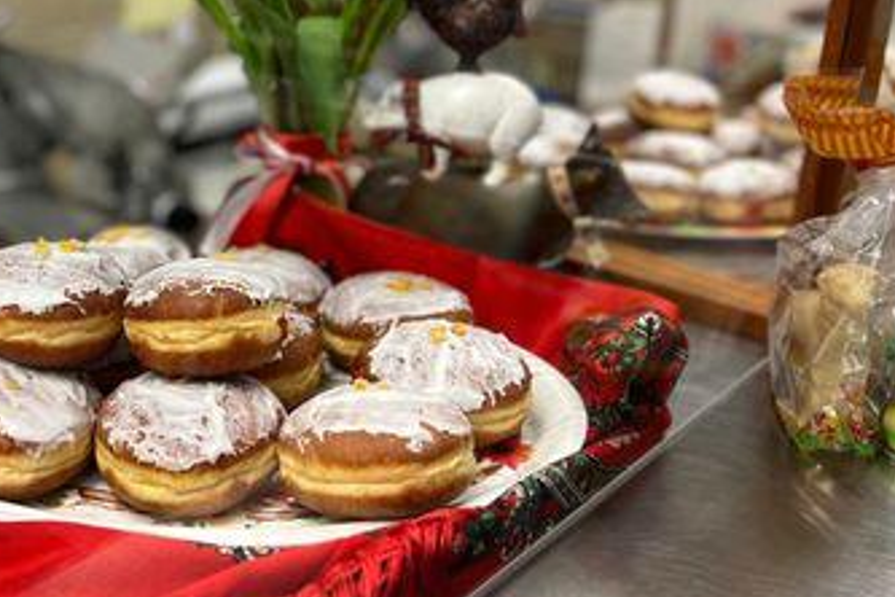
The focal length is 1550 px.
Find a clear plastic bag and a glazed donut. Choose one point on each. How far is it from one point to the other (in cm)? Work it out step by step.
Clear plastic bag: pixel (837, 318), depth: about 81.4 cm
Glazed donut: pixel (377, 453), depth: about 70.0 cm
Offset in the image plane: about 25.7 cm
Depth offset = 81.4 - 70.0 = 11.4 cm
Straight-line distance = sqrt(offset in the image plane^2 + depth offset^2) = sqrt(25.7^2 + 11.4^2) = 28.1 cm
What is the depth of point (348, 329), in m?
0.828
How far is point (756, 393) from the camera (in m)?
0.886
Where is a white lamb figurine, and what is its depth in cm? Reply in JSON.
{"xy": [466, 116], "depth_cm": 89.9}
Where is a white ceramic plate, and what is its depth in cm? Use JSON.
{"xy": [229, 528], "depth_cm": 71.2}
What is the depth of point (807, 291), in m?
0.827
